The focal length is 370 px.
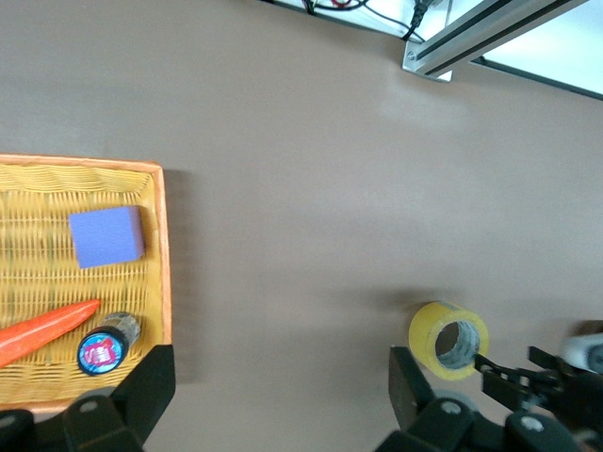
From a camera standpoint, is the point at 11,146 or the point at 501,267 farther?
the point at 501,267

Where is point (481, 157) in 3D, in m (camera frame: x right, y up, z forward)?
(0.280, 0.114, 0.574)

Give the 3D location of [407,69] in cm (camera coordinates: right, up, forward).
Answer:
(15.0, 23.5, 52.9)

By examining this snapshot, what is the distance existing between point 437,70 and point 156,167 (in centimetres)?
39.5

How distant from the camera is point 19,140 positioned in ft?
1.40

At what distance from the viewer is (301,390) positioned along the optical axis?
1.756ft

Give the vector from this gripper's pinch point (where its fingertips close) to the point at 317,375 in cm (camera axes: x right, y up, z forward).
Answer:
(2.9, -15.3, 37.5)

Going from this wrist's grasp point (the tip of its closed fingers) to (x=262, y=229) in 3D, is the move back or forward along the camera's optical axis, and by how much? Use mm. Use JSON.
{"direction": "forward", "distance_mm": 337}

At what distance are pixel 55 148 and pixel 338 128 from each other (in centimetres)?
36.0

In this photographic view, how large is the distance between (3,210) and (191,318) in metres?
0.26

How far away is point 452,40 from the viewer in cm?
44.4

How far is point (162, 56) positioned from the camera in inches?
17.89

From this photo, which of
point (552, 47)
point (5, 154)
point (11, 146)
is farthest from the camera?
point (552, 47)

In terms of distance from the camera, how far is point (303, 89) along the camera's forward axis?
499 millimetres

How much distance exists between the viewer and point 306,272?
522mm

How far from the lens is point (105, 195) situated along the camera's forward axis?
44.9 centimetres

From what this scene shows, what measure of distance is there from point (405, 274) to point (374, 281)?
52 millimetres

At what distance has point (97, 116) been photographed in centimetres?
44.3

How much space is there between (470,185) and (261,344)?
0.40m

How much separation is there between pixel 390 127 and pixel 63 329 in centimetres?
50.1

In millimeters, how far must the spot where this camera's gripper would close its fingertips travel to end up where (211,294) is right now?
348

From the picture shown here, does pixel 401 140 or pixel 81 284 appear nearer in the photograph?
pixel 81 284

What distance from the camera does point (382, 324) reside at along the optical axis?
0.56 meters

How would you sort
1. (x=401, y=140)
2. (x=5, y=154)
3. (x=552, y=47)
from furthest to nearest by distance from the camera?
1. (x=552, y=47)
2. (x=401, y=140)
3. (x=5, y=154)

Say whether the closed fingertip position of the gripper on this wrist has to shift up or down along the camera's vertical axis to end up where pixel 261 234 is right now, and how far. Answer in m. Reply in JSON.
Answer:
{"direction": "up", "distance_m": 0.055}

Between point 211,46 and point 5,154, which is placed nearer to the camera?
point 5,154

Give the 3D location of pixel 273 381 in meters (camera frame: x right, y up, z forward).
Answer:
(-0.044, -0.219, 0.524)
